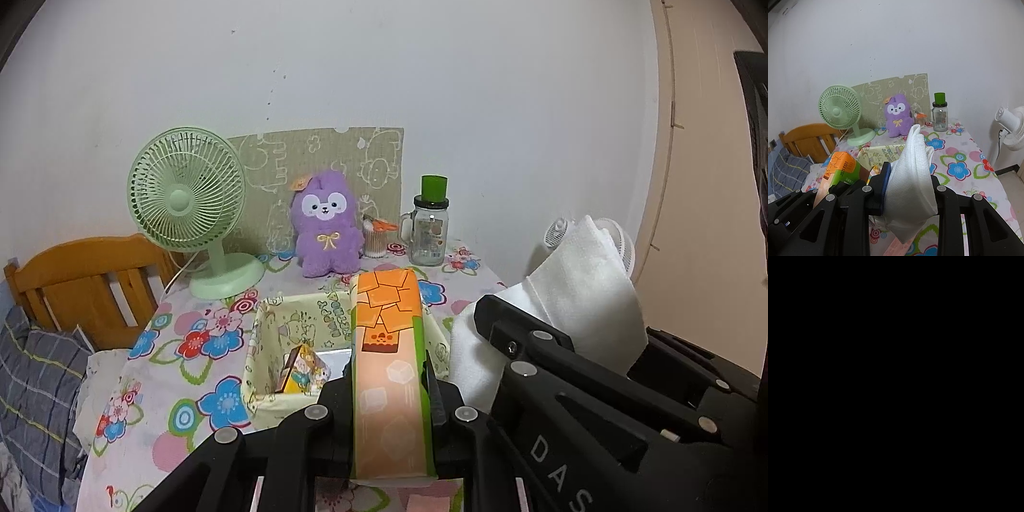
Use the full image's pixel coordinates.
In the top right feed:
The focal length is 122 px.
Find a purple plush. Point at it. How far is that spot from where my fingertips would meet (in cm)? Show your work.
Where the fingertips would meet: at (904, 168), depth: about 12.9 cm
Purple plush: at (897, 118), depth: about 58.2 cm
Forward = object depth - fingertip depth = 58.2 - 12.9 = 45.3 cm
Right of the fingertips: about -2.8 cm
Down from the fingertips: about -11.6 cm
Total distance = sqrt(forward^2 + right^2 + down^2) = sqrt(45.3^2 + (-2.8)^2 + (-11.6)^2) = 46.8 cm
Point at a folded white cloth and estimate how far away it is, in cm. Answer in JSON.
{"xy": [914, 173], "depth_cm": 6.6}
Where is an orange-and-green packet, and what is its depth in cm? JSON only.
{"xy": [839, 167], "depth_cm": 10.2}
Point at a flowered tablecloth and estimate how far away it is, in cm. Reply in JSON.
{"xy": [963, 157], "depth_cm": 39.8}
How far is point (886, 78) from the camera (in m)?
0.602
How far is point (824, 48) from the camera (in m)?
0.489
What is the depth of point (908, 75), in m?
0.592
